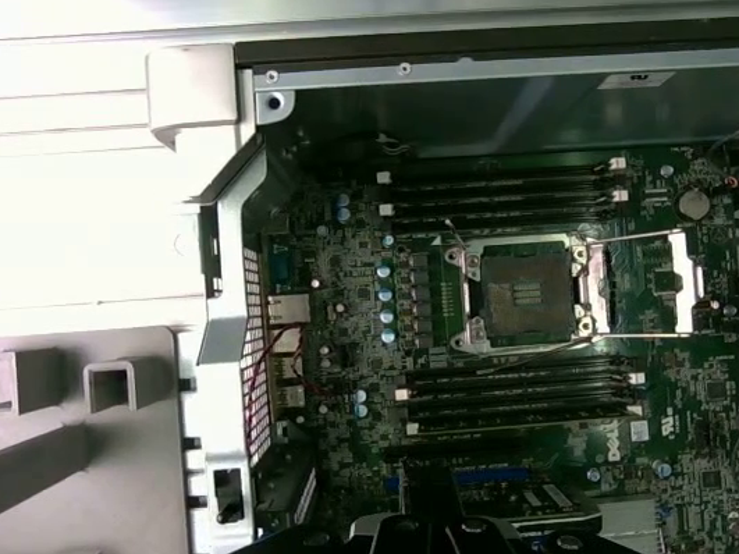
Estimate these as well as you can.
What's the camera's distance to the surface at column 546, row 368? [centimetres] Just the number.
34.8

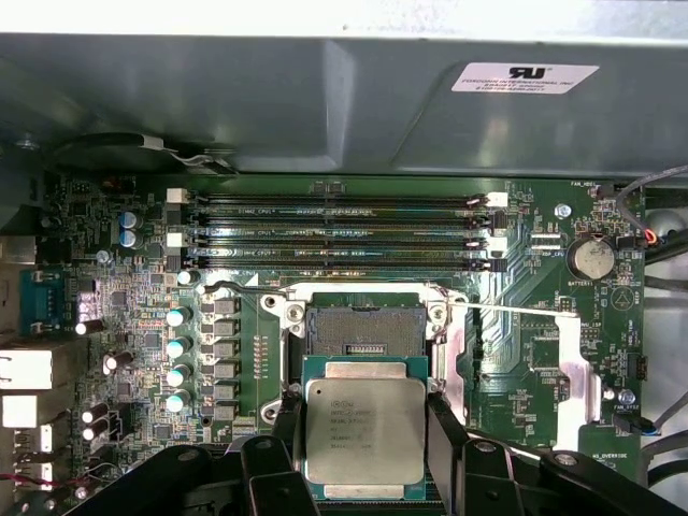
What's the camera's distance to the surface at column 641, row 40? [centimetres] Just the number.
6.6

